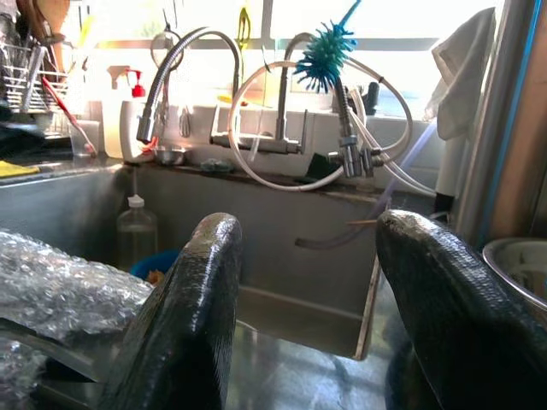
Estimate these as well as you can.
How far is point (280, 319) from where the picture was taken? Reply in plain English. Relative to the camera, point (280, 319) sits at a depth of 59.3 cm.
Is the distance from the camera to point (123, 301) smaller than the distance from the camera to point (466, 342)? no
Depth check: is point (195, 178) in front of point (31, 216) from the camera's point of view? no
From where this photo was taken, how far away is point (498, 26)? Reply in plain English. From the lens, point (498, 26) is about 29.8 cm away.
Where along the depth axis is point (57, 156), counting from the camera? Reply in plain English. Point (57, 156) lies at roughly 74.2 cm from the camera.
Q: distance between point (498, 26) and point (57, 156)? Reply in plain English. A straight line from point (498, 26) to point (57, 156) would be 81.0 cm long.
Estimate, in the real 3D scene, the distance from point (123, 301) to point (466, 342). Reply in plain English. distance from point (123, 301) to point (466, 342) is roughly 19.7 cm
